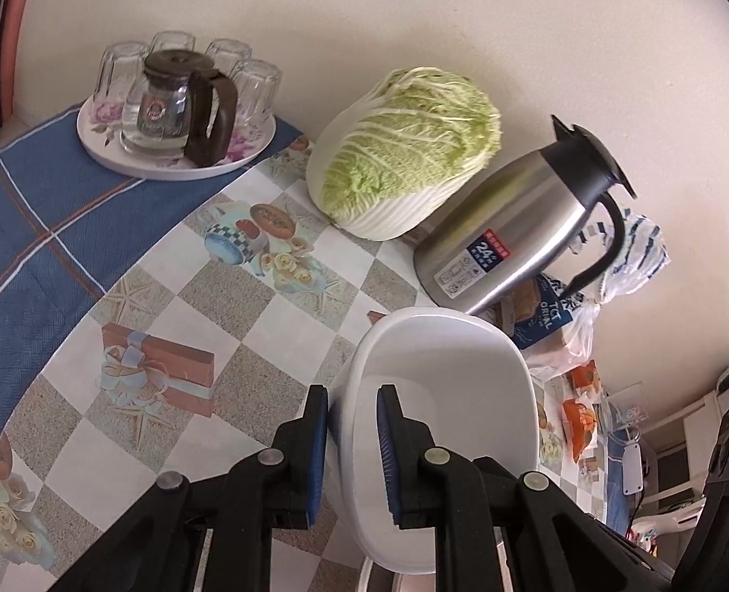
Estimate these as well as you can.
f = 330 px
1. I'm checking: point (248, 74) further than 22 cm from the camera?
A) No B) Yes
B
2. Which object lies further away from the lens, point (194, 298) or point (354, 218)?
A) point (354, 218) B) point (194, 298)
A
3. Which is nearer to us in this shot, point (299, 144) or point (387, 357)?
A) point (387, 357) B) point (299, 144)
A
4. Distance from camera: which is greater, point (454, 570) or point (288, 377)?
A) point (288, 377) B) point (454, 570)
A
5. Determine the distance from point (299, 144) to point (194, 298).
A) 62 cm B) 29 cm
B
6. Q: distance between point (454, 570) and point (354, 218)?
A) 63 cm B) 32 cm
B
